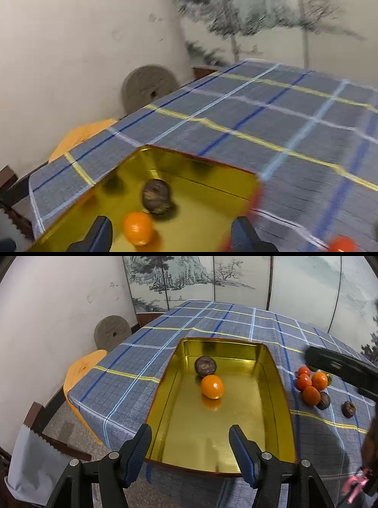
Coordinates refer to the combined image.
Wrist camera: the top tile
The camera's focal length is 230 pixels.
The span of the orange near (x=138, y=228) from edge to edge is 0.033 meters.
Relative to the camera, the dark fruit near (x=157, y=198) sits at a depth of 0.270 meters.
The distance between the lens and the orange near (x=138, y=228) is 0.236 meters.
